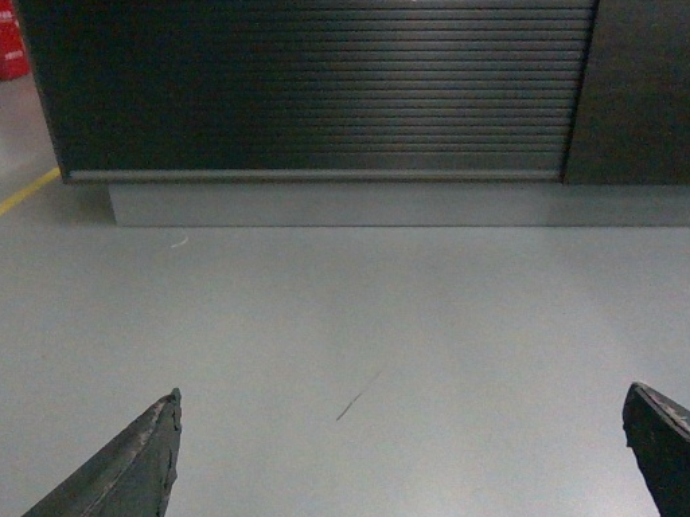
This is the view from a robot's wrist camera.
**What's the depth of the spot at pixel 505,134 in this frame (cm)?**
137.1 cm

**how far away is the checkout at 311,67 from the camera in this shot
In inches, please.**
51.7 in

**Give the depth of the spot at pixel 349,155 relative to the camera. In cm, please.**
140.3 cm

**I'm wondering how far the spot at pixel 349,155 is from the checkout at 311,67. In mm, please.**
229 mm

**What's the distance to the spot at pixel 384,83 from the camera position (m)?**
1.325 m

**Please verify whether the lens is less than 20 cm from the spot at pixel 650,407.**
yep

